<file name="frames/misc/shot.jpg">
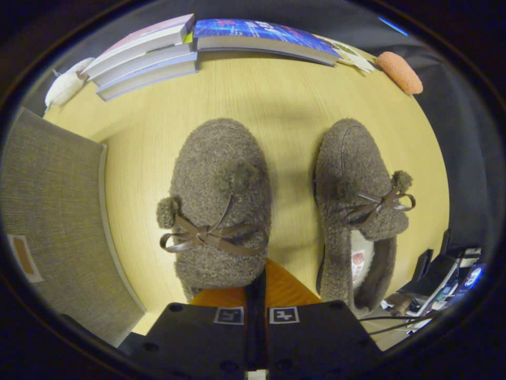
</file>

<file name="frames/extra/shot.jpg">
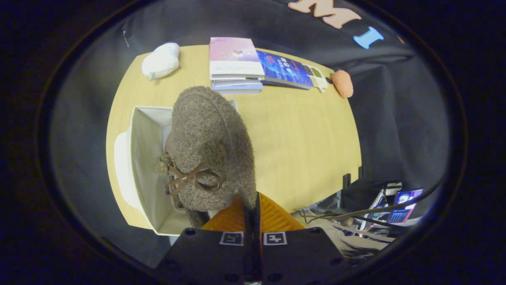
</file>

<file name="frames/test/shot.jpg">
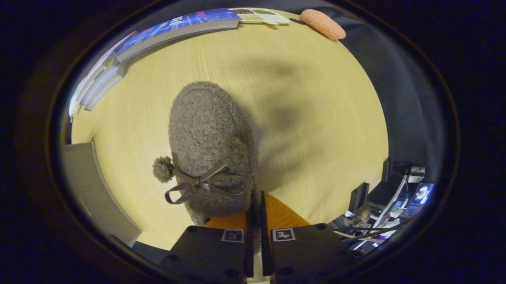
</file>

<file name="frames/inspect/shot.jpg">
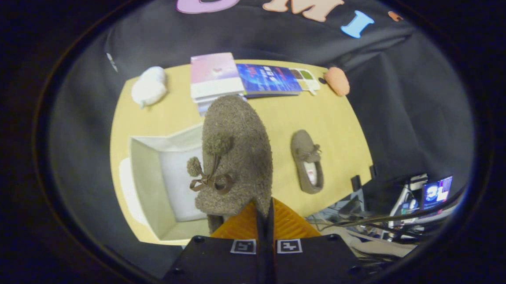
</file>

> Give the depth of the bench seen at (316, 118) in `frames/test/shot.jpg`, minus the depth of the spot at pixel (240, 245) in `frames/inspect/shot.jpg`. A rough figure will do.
13 cm
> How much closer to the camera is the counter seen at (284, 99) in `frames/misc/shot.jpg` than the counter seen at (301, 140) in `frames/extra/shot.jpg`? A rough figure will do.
27 cm
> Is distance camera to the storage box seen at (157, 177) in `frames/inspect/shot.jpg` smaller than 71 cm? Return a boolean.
True
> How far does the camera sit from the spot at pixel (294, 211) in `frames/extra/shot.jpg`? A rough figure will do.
40 cm
